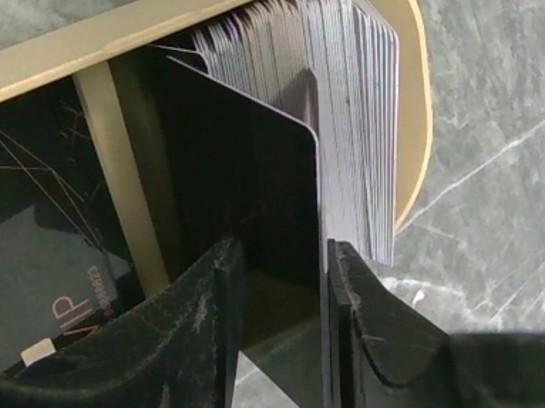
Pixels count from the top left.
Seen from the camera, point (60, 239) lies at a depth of 175mm.
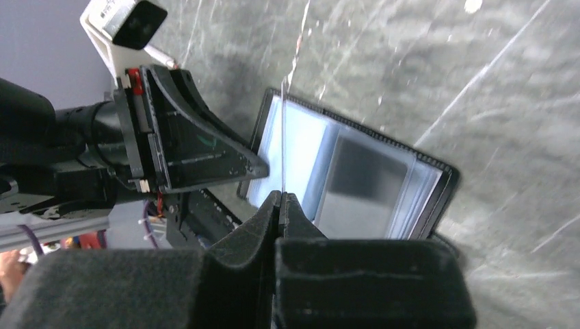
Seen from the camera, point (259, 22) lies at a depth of 266mm.
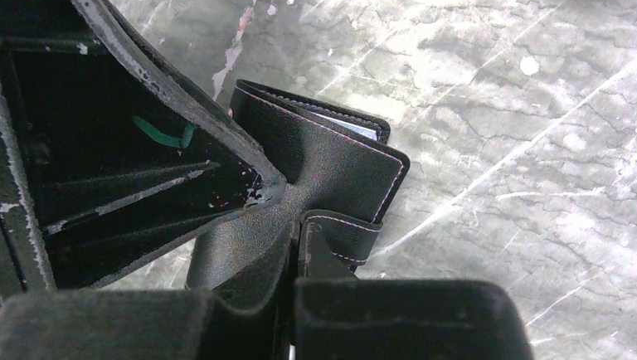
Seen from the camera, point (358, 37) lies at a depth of 155mm.
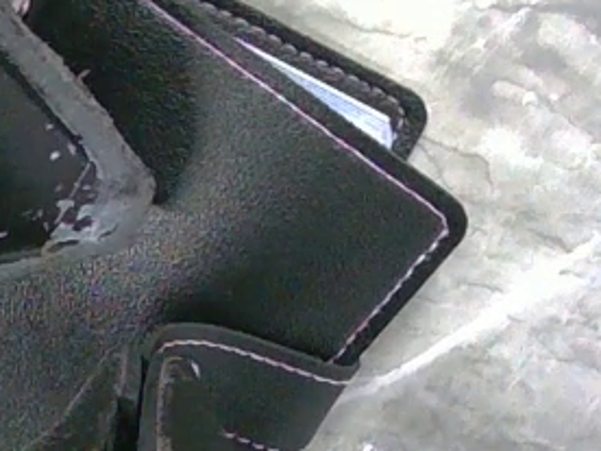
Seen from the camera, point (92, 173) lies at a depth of 123mm.
